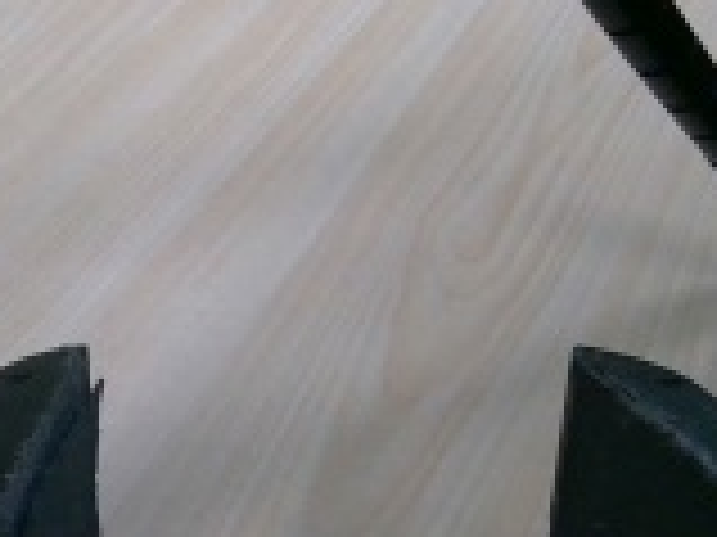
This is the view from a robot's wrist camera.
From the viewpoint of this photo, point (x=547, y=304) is 9.5 inches away.
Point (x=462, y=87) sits 11.9 inches from the camera.
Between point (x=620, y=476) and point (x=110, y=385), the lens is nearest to point (x=620, y=476).
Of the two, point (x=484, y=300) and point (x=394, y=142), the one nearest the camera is point (x=484, y=300).
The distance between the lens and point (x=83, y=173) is 9.7 inches.
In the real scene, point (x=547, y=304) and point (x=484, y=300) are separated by 0.6 inches, point to point.
